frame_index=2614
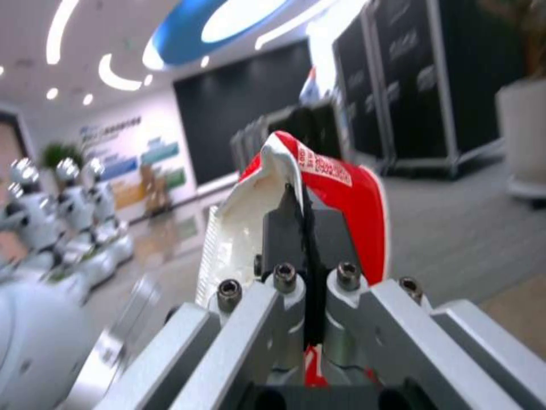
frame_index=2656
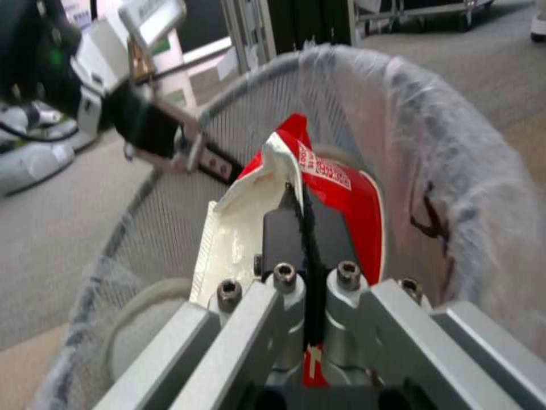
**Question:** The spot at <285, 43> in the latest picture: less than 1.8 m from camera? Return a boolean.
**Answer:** True

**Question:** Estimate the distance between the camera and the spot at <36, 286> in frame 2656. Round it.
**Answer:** Estimated at 1.1 m.

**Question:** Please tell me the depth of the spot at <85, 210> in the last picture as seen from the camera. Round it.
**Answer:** The depth is 1.5 m.

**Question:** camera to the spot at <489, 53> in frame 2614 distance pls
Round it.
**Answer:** I'd say 2.1 m.

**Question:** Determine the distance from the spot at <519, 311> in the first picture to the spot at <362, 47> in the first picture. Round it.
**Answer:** Looks like 2.3 m.

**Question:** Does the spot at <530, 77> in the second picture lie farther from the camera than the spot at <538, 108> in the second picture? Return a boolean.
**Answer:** True

